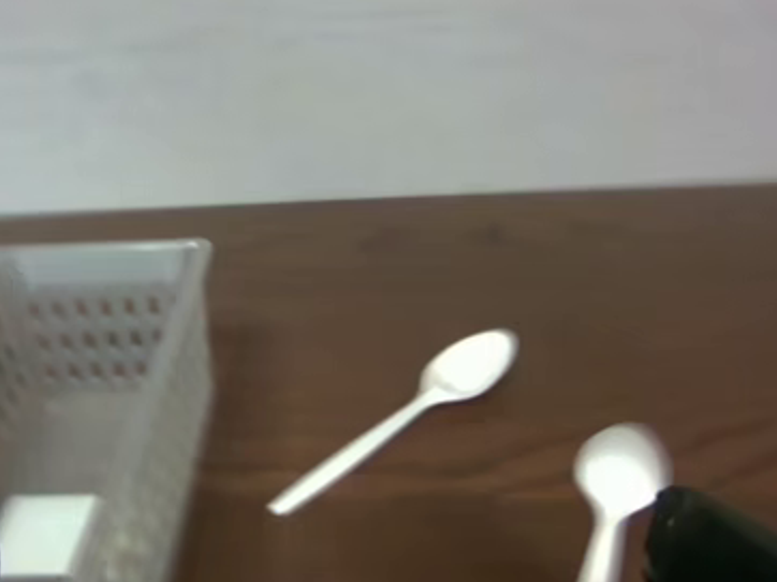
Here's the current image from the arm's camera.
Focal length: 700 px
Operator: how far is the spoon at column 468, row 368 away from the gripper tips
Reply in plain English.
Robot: Measured from the fingertips, the spoon at column 468, row 368 is 12.2 in away.
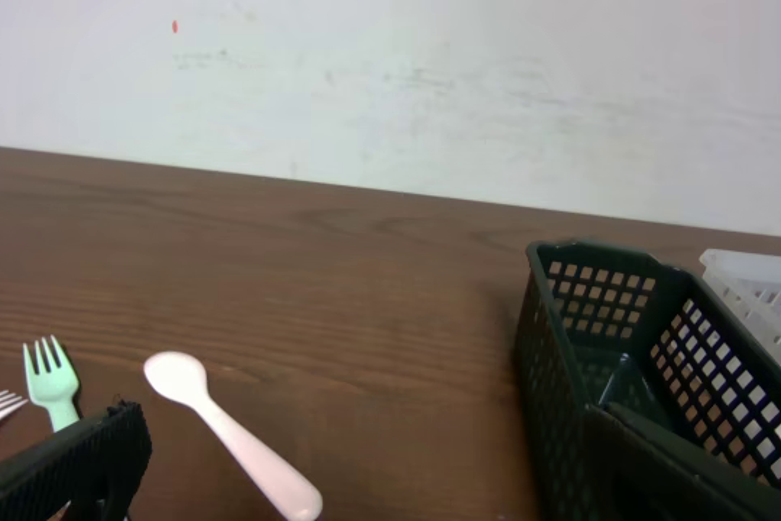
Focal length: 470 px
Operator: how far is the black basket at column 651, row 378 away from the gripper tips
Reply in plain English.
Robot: Measured from the fingertips, the black basket at column 651, row 378 is 13.7 in away.
